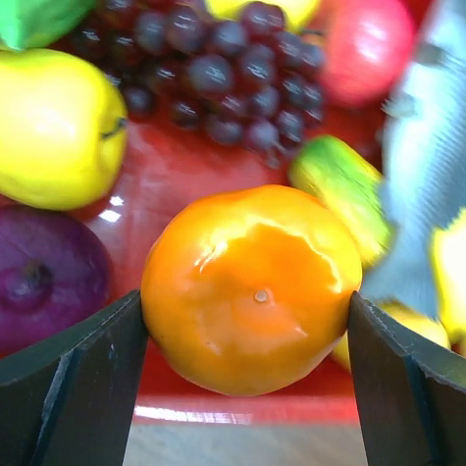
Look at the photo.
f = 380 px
> Which is farther out, the grey toy fish near (x=440, y=157) or the food near (x=250, y=280)? Answer in a sentence.
The more distant is the grey toy fish.
> I'd like to know the width of the food near (x=250, y=280). Round it. Tell me briefly.
The food near (x=250, y=280): about 8 centimeters.
> How far do you reckon the food near (x=250, y=280) is from the grey toy fish near (x=440, y=157)? Round it. Tell me briefly.
17 centimeters or so.
